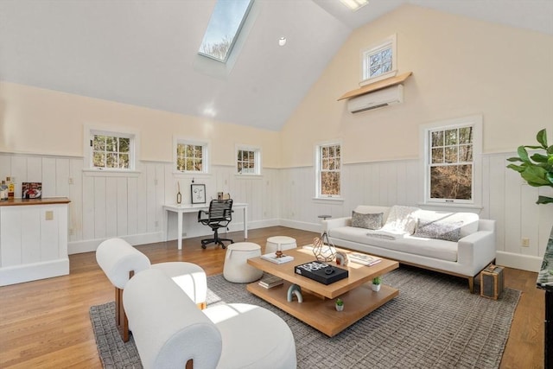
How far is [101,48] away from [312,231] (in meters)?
5.30

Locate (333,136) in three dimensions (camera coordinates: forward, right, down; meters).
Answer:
(5.81, 1.28, -1.08)

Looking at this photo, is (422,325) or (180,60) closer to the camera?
(422,325)

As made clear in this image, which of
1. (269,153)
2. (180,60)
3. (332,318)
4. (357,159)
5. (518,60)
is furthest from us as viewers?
(269,153)

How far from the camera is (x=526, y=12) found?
9.85 ft

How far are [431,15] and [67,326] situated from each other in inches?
242

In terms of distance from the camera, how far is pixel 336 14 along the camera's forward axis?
4.90 m

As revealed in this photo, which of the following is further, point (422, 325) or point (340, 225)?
point (340, 225)

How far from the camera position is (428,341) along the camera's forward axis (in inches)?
78.1

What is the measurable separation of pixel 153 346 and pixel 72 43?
4581 millimetres

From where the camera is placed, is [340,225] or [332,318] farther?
[340,225]

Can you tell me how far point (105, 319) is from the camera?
2293 mm

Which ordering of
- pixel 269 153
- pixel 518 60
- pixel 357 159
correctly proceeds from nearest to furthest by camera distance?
pixel 518 60, pixel 357 159, pixel 269 153

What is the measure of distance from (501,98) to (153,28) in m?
5.16

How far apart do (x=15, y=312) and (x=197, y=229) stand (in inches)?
131

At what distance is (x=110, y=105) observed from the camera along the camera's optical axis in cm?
462

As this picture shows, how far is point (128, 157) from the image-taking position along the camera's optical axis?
16.3 feet

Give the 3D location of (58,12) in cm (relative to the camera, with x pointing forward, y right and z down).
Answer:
(338, -283, -223)

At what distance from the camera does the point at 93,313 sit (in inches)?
94.0

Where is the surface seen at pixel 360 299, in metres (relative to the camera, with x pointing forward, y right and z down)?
(2.46, 0.80, 1.09)

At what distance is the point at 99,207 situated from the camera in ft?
14.9

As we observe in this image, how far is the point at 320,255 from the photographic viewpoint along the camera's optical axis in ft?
9.43

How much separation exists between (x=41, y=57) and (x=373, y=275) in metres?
5.17
